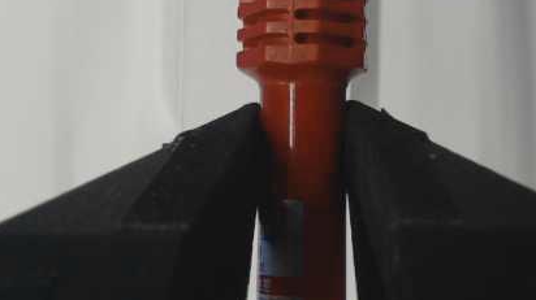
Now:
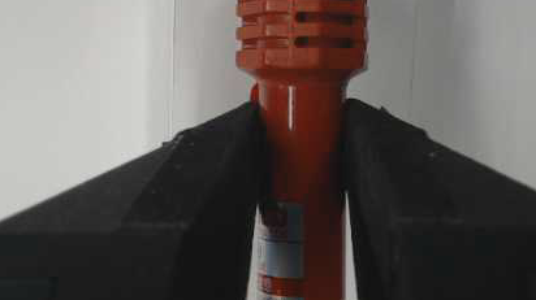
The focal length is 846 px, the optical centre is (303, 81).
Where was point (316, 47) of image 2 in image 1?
moved
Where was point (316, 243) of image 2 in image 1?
moved
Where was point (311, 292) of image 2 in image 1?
moved
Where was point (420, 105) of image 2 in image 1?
out of view
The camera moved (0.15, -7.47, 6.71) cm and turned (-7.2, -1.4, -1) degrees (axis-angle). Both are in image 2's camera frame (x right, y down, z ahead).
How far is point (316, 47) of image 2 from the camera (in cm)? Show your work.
In image 1: it moved, so can't triangulate
Depth ≈ 14.8 cm
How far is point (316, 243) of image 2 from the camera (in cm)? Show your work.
In image 1: it moved, so can't triangulate
Depth ≈ 15.0 cm
